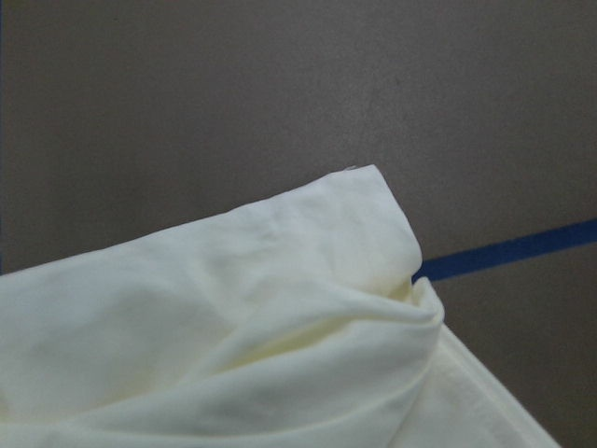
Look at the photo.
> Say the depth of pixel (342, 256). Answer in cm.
Roughly 19.2 centimeters from the viewpoint.
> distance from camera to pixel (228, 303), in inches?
I'd estimate 7.1 inches.
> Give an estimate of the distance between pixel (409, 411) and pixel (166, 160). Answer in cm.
They're about 16.4 centimeters apart.
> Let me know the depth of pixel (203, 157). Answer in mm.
222 millimeters.
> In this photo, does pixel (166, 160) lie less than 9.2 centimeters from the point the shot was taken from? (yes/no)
no
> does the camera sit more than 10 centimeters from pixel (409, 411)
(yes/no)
yes
